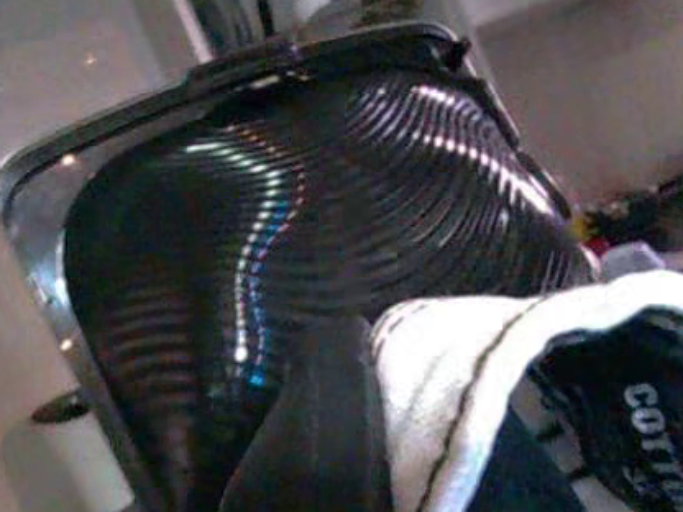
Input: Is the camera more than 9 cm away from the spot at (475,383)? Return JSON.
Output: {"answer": false}
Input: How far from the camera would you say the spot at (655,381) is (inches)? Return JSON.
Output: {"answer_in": 3.0}
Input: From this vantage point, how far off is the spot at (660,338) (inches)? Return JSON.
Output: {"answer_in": 2.9}
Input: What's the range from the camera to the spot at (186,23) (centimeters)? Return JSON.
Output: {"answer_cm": 102.5}
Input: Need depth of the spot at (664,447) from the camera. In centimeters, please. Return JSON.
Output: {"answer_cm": 8.0}
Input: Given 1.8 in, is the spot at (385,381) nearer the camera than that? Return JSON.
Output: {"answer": false}
